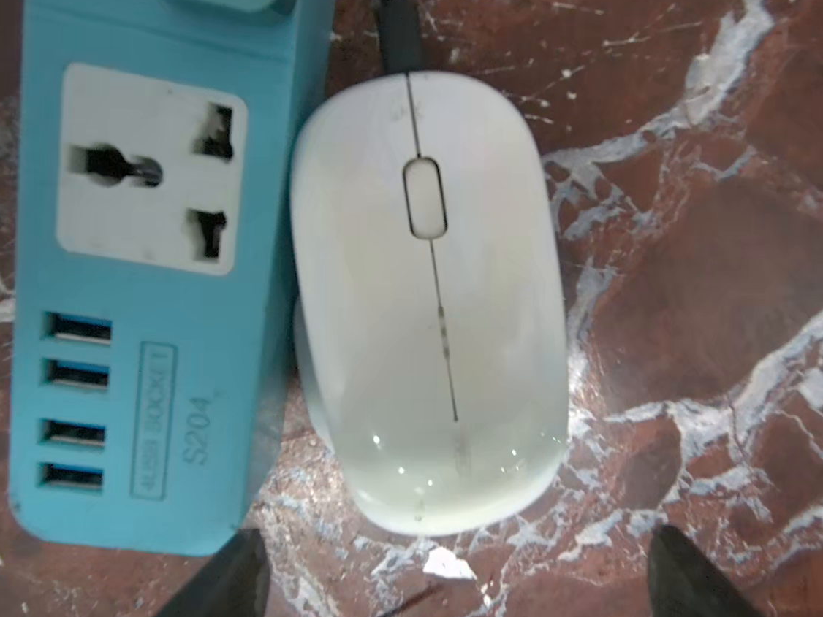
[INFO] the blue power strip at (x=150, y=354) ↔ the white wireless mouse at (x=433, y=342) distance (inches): 2.3
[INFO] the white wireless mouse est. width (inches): 2.2
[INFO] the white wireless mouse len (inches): 4.1
